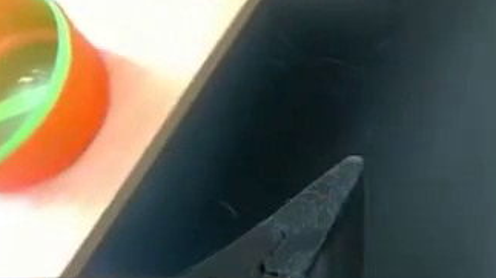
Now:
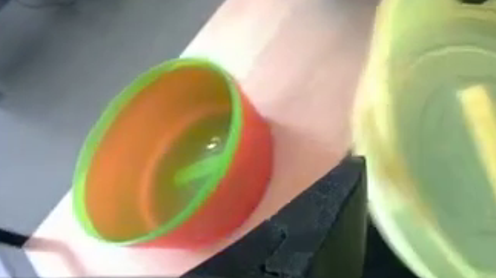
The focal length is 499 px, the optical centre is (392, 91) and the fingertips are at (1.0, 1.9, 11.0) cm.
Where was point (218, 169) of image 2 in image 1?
[42, 105]
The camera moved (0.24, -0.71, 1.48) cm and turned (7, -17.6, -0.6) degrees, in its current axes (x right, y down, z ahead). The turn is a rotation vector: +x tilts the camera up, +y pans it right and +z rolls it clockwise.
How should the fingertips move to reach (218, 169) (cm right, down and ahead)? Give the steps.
In image 1: (42, 105)
Lens distortion: small, but the point shifts too little to triangulate reliably
Depth by eye ≈ 25.9 cm
Right of the camera = (x - centre x) × depth / focal length = (218 - 392) × 25.9 / 499 = -9.0 cm
Down from the camera = (y - centre y) × depth / focal length = (169 - 91) × 25.9 / 499 = 4.0 cm
From the fingertips = (right, down, depth) - fingertips = (-9.0, 4.0, 25.9) - (1.0, 1.9, 11.0) = (-10.0, 2.1, 14.9) cm
Between the fingers? no
